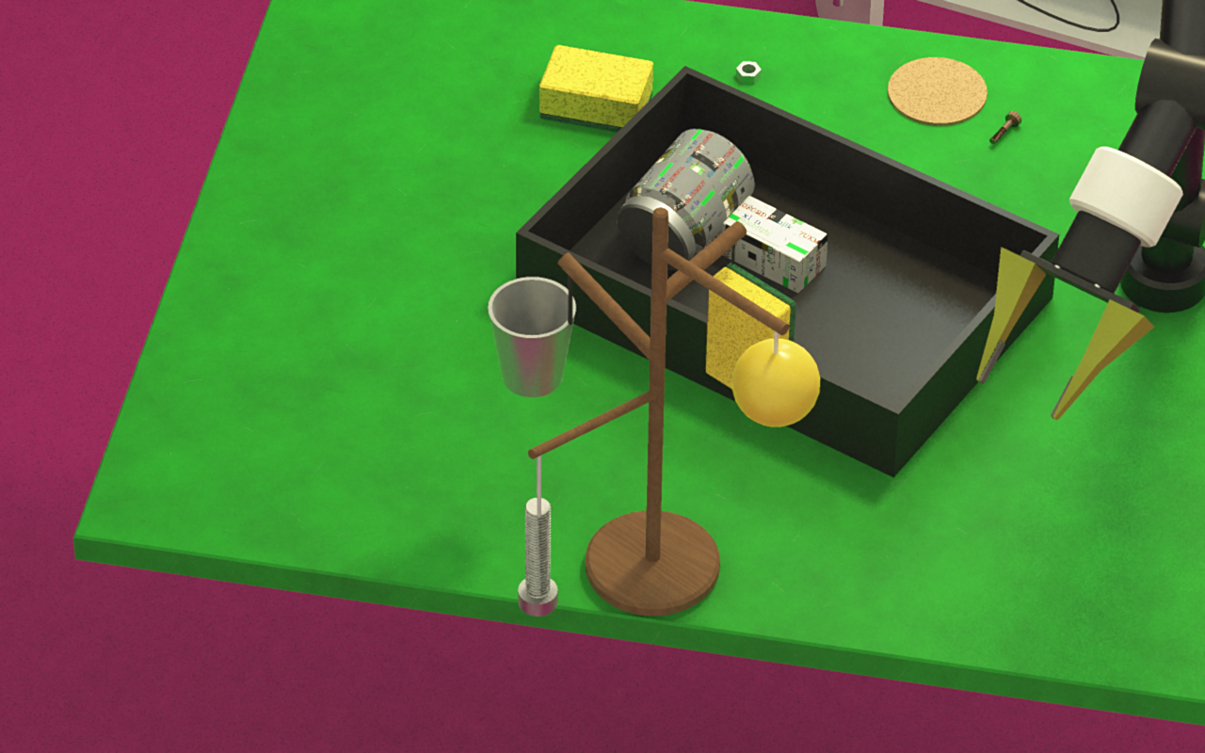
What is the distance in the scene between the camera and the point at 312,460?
13.031 feet

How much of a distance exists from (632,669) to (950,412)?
855 millimetres

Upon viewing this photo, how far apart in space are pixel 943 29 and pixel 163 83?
0.890 m

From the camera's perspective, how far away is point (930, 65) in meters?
4.323

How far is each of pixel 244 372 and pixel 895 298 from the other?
56.1cm

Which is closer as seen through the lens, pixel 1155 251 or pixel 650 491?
pixel 650 491

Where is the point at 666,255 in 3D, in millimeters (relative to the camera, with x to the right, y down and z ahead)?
(48, -92, 3630)

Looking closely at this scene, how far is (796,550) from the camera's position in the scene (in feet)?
12.812

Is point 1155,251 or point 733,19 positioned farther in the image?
point 733,19

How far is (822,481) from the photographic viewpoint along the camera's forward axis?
3.960 metres

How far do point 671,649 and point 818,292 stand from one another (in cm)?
78.1

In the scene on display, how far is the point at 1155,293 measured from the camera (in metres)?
4.086

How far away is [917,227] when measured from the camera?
415.2cm

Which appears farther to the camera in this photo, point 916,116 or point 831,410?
point 916,116

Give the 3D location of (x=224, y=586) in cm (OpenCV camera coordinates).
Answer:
(-38.3, 21.3, 486.1)

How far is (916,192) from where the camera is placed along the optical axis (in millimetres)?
4126

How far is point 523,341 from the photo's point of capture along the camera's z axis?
12.372 ft
